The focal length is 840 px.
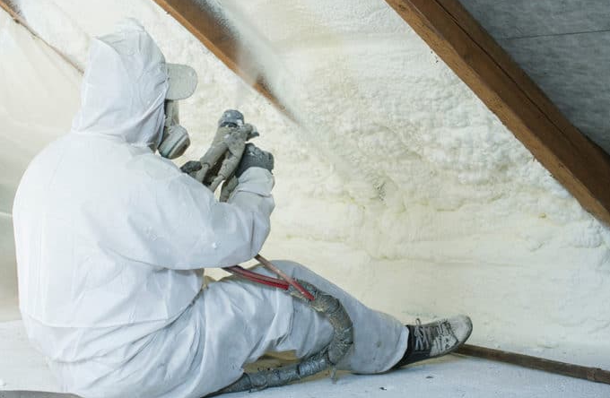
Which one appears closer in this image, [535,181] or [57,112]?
[535,181]

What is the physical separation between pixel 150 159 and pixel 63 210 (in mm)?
216

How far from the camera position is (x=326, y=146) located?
3037mm

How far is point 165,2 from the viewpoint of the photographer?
2667 millimetres

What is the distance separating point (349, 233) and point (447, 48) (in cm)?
137

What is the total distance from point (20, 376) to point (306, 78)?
1.28 m

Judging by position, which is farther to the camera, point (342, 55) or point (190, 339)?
point (342, 55)

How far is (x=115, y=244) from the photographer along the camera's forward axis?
180cm

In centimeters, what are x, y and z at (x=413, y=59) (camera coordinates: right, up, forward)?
(31, 40, 239)

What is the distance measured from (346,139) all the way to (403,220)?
38 centimetres

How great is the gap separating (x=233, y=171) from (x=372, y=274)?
4.04 feet

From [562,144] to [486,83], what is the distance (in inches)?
13.9

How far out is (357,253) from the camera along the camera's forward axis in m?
3.23

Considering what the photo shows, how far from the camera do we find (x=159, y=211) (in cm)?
180

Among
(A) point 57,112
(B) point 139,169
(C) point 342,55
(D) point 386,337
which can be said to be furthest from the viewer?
(A) point 57,112

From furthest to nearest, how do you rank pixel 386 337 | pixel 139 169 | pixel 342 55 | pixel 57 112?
pixel 57 112 > pixel 342 55 > pixel 386 337 > pixel 139 169

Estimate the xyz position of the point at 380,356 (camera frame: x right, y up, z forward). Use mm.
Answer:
(196, -408, 2184)

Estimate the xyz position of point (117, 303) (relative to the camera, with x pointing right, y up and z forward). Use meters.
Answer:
(-0.40, -0.22, 1.81)

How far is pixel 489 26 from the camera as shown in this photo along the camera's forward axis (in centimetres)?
207

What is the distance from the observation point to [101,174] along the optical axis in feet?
5.97

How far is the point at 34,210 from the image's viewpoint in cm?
185

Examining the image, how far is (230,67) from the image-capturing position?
287 centimetres

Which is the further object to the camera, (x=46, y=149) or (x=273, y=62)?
(x=273, y=62)
